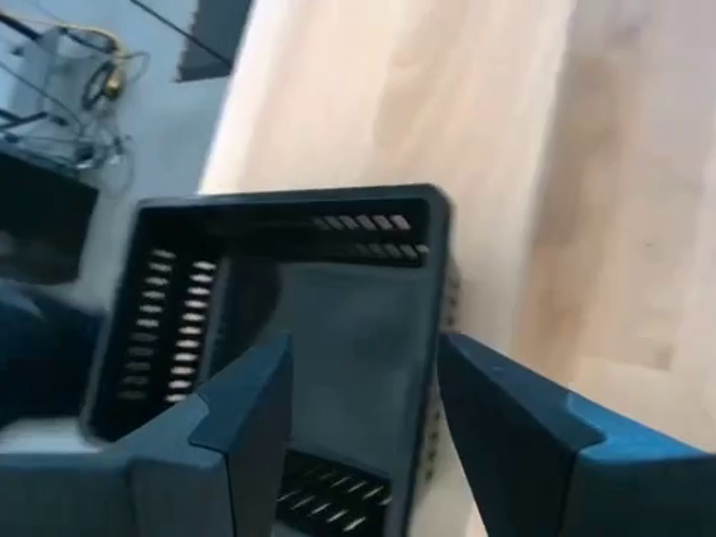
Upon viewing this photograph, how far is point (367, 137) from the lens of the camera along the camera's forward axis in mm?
241

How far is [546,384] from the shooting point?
0.080 m

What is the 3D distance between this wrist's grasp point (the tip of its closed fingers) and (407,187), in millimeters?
73

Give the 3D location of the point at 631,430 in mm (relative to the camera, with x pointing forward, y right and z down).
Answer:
(65, 36, 21)

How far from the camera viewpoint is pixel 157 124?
77.66 inches

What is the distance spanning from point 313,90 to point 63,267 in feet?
6.965

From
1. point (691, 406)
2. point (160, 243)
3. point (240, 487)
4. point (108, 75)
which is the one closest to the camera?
point (240, 487)

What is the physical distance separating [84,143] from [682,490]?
2.573 metres

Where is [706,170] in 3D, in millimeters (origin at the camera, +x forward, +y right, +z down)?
(300, 205, -58)

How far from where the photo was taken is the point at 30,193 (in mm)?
1833

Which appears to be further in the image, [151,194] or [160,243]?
[151,194]

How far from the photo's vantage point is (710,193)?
29.6cm

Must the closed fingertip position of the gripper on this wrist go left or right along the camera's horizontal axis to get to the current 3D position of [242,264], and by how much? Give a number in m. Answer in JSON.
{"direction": "left", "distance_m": 0.065}

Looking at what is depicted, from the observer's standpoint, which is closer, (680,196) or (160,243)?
(160,243)

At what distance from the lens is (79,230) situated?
79.43 inches

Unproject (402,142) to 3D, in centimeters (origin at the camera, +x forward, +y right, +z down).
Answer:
(23.1, 2.0, -5.9)

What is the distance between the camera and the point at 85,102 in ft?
7.467

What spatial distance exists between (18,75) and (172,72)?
3.784 ft

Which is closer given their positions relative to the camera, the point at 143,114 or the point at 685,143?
the point at 685,143

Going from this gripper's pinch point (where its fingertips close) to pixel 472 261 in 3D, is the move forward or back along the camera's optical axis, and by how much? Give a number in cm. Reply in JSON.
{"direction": "forward", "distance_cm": 8.9}

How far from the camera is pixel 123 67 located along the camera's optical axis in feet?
7.296

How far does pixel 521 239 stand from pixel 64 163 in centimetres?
250.1

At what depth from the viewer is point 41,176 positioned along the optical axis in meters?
1.859

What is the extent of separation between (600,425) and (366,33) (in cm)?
24.2

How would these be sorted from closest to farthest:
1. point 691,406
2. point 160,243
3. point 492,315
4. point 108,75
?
point 492,315 → point 160,243 → point 691,406 → point 108,75

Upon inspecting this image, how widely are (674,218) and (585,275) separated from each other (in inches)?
2.30

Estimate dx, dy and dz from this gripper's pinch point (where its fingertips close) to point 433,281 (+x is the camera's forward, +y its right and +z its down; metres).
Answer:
(0.043, 0.022, -0.016)
